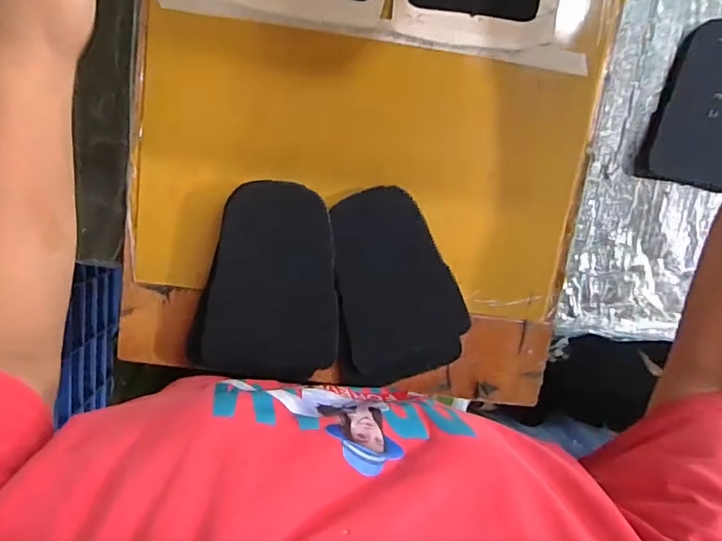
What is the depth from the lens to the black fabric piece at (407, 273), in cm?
41.2
